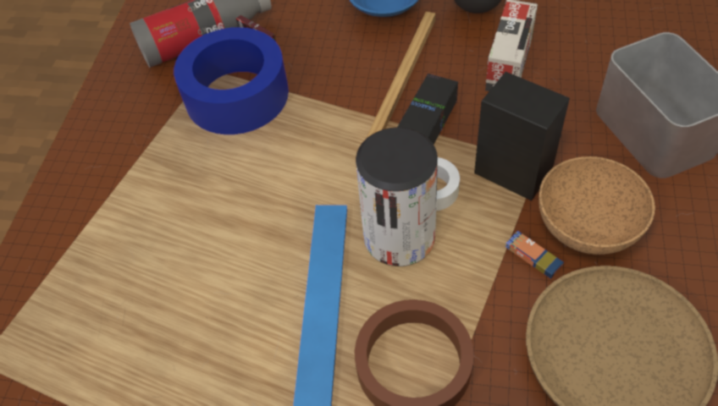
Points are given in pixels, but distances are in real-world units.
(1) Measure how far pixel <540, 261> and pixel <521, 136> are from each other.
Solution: 4.4in
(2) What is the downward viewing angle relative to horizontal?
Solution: 54 degrees
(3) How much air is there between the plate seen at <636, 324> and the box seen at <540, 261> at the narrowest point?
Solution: 0.5in
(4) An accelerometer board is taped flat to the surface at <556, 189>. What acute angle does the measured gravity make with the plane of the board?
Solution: 36 degrees
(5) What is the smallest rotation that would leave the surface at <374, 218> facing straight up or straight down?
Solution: 90 degrees
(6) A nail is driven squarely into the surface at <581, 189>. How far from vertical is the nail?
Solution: 43 degrees
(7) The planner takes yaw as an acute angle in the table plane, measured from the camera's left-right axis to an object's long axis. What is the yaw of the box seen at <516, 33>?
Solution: 72 degrees
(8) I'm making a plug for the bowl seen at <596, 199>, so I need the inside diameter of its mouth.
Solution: 3.7in
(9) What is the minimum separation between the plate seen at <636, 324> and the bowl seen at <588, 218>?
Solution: 0.4in
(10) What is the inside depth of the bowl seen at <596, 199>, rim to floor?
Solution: 1.3in
